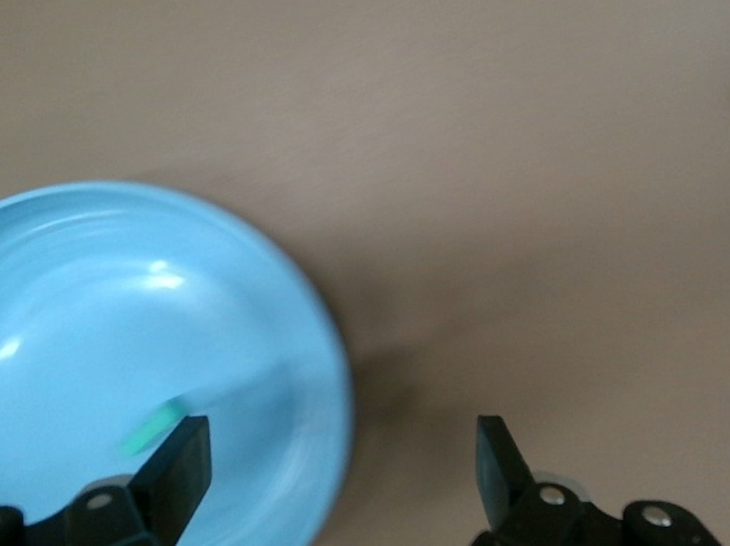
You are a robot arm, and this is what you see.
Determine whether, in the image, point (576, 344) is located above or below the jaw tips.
above
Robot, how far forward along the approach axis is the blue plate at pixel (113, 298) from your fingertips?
6.2 cm
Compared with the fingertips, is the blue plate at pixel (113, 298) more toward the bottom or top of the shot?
top
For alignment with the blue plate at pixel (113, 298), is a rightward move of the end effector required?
no
